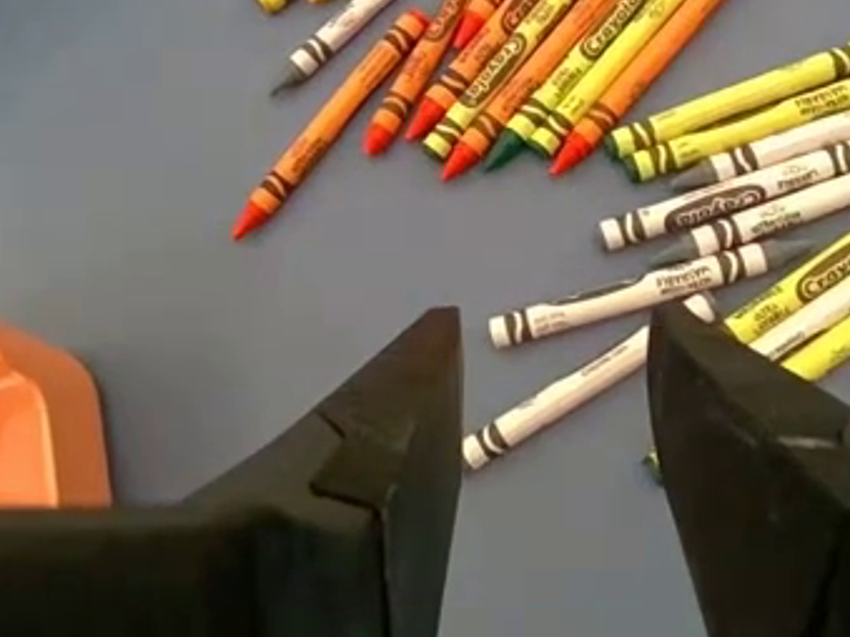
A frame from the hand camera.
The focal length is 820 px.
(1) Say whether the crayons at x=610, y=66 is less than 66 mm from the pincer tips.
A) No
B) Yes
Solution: A
